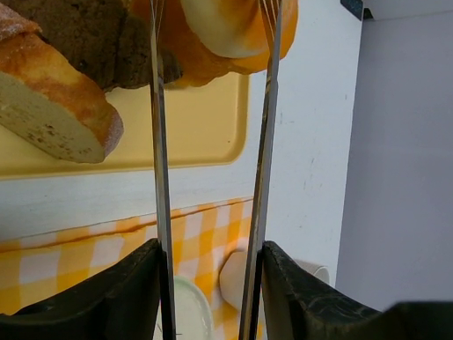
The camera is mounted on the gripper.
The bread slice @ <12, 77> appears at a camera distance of 148 mm.
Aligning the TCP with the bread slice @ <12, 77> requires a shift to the left.
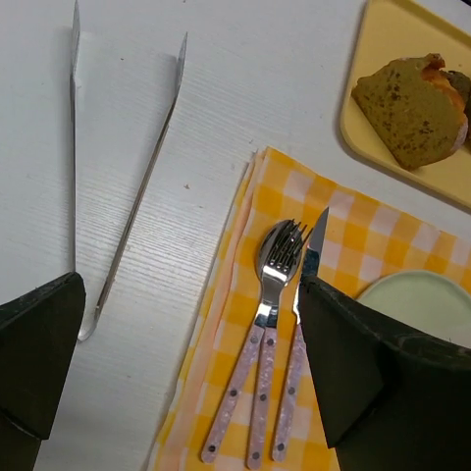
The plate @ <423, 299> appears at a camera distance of 392 mm.
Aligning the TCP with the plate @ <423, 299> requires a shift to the right.
